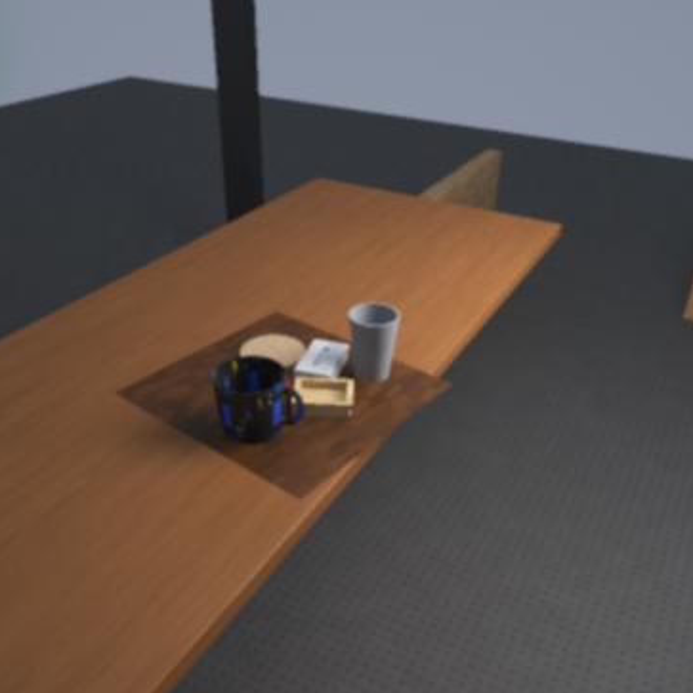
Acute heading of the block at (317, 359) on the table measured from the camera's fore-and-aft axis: 15 deg
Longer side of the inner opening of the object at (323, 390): 2.8in
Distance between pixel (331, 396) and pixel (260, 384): 4.3in
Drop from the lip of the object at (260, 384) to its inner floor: 3.4in
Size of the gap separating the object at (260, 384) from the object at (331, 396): 0.6in
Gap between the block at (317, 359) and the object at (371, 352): 0.8in
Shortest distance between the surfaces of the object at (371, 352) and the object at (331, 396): 1.3in
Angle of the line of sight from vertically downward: 61 deg
